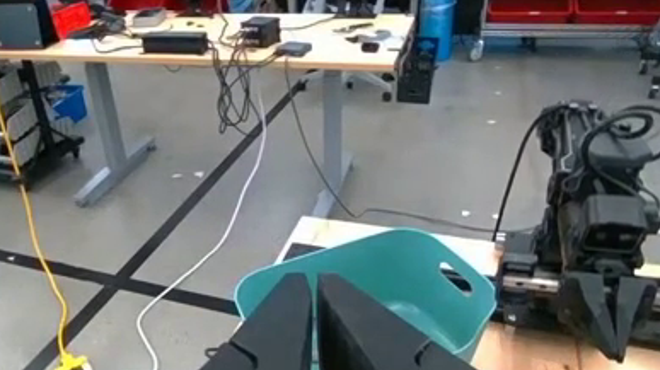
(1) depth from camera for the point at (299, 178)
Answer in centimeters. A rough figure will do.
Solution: 292 cm.
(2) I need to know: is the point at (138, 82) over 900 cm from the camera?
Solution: No.
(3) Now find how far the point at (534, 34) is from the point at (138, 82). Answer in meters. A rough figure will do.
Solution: 3.07 m.
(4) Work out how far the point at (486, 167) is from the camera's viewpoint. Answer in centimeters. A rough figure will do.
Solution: 303 cm.
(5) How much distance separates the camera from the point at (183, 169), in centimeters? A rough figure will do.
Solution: 304 cm.
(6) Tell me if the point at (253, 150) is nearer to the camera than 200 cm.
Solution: No.
